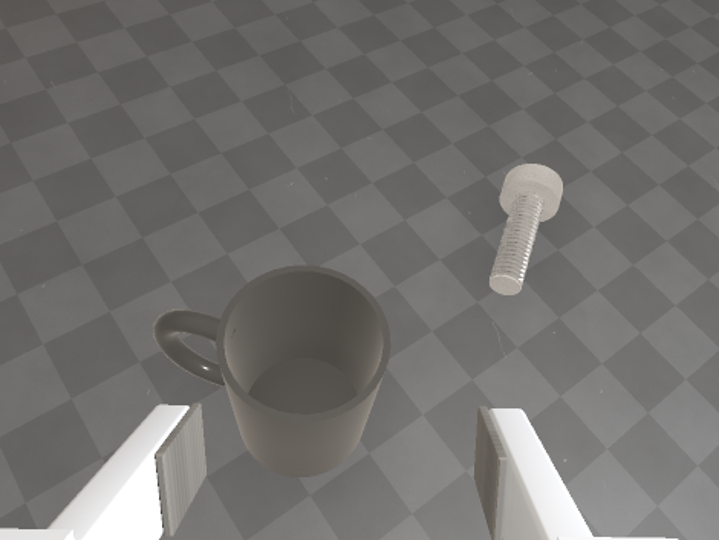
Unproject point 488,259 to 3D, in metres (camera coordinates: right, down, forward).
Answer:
(0.084, -0.007, 0.359)

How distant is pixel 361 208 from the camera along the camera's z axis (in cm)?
37.0

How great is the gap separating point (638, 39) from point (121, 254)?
0.468 meters

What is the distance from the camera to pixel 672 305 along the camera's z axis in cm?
35.4

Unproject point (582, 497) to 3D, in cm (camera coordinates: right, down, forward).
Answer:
(11.7, 12.0, 28.2)

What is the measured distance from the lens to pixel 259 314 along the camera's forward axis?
0.245m

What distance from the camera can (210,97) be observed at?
0.411 m

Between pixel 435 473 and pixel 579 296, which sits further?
pixel 579 296

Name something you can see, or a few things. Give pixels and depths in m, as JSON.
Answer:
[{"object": "mug", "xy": [291, 363], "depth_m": 0.303}, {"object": "bolt", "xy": [527, 205], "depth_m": 0.350}]

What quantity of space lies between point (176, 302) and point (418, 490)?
0.170 m

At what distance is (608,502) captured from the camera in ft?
0.925

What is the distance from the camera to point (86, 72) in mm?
411

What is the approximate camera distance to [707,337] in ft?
1.126

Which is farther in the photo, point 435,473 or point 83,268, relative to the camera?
point 83,268

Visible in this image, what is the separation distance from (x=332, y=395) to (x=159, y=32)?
0.319 m

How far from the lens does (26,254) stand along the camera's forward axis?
32.8 cm

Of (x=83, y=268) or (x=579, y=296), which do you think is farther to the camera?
(x=579, y=296)

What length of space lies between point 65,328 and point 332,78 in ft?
0.853
